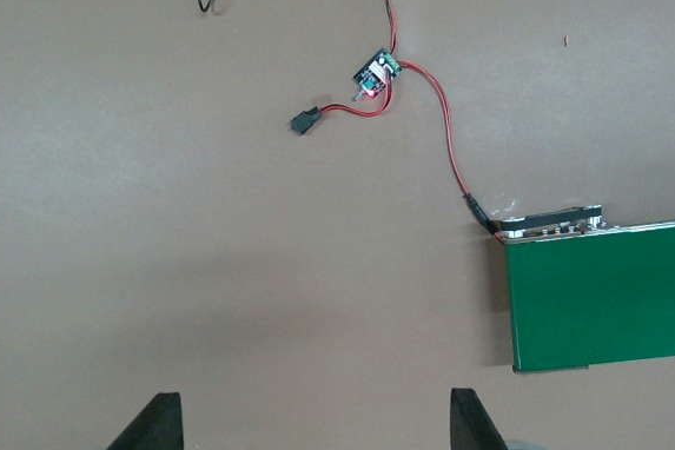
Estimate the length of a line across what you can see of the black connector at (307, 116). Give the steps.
Actual size ≈ 4.0 cm
Edge pixels: (294, 130), (317, 107)
Apparent size = sqrt((317 - 294)^2 + (130 - 107)^2) = 33 px
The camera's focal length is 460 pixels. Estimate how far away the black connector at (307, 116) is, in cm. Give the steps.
Distance = focal length * actual size / apparent size = 460 * 4.0 / 33 = 55.8 cm
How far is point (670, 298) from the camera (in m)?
0.50
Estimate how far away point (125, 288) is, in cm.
59.6
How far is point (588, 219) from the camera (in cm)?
52.2
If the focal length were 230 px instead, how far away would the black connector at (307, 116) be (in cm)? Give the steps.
Distance = focal length * actual size / apparent size = 230 * 4.0 / 33 = 27.9 cm
